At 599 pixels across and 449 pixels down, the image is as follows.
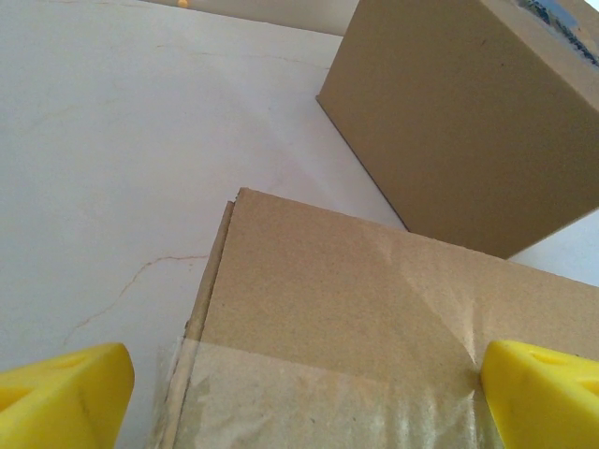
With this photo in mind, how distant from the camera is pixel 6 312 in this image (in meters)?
0.187

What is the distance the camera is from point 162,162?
0.845 ft

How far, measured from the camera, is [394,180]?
327mm

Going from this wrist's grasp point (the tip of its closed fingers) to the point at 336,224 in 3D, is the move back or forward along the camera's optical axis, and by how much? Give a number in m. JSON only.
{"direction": "forward", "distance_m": 0.022}

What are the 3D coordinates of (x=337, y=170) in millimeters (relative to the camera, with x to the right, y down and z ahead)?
(31, -44, 306)

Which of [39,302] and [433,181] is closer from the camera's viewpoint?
[39,302]

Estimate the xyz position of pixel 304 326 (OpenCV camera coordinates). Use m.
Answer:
(0.001, 0.027, 0.095)

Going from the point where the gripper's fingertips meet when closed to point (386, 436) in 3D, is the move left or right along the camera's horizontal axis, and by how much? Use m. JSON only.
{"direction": "right", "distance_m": 0.019}

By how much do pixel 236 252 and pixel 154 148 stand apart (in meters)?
0.190

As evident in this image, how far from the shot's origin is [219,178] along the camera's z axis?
266 mm

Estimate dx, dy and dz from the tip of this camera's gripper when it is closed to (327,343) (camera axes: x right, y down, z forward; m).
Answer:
(0.005, -0.004, 0.001)

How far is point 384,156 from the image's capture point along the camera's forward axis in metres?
0.328

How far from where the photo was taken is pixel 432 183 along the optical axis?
29.4cm

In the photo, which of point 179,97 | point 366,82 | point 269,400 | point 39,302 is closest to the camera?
point 269,400

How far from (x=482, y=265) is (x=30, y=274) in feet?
0.726

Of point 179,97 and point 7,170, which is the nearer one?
point 7,170

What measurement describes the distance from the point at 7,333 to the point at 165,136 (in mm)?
154

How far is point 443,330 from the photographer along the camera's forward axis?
103mm

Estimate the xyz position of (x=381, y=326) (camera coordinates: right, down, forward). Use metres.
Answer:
(0.022, 0.028, 0.100)

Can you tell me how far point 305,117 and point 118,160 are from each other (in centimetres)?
15.8

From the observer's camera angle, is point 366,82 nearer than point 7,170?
No

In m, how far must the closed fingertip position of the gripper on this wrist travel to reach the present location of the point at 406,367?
0.027

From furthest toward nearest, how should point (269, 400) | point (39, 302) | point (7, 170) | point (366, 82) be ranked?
1. point (366, 82)
2. point (7, 170)
3. point (39, 302)
4. point (269, 400)

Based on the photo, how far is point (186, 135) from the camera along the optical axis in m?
0.275

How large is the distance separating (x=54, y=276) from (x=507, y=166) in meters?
0.283

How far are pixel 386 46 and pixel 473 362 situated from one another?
26.0cm

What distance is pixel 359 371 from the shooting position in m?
0.092
